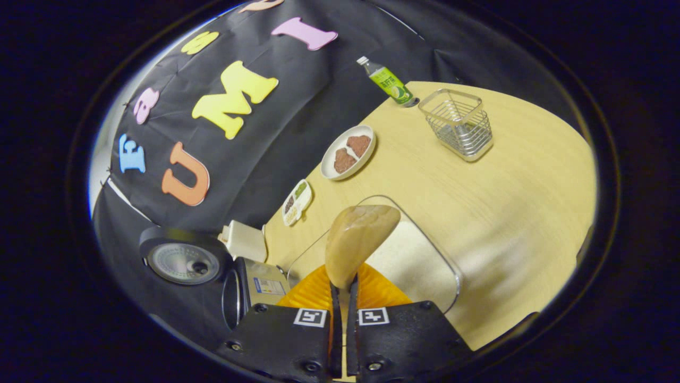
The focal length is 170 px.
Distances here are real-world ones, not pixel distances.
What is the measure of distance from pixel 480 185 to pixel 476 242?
9.9cm

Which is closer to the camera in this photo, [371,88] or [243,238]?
[243,238]

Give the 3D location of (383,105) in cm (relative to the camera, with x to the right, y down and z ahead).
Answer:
(15.6, -37.6, 52.8)

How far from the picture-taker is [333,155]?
1.826ft

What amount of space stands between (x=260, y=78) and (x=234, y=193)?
1.991 feet

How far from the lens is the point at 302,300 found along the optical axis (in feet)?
0.269

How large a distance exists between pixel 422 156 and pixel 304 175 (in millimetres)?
559

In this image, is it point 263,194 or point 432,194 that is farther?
point 263,194

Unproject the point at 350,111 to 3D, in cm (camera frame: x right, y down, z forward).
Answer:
(4.1, -40.4, 64.0)

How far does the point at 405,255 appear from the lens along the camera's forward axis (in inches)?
9.32

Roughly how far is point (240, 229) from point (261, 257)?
5.88 inches

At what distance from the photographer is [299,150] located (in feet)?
2.269

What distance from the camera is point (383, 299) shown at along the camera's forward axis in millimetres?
82

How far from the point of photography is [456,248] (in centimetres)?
18.4

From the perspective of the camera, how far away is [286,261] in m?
0.478

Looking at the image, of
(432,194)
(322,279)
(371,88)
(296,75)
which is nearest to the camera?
(322,279)

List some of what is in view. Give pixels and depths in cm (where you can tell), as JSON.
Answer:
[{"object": "green bottle", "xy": [389, 81], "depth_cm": 33.7}, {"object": "wooden spoon", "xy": [357, 239], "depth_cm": 8.8}, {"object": "plate", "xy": [348, 152], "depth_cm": 50.1}, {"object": "metal tray", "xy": [419, 249], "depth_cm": 22.4}, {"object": "wire holder", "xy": [459, 125]}]

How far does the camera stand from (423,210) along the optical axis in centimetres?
25.6
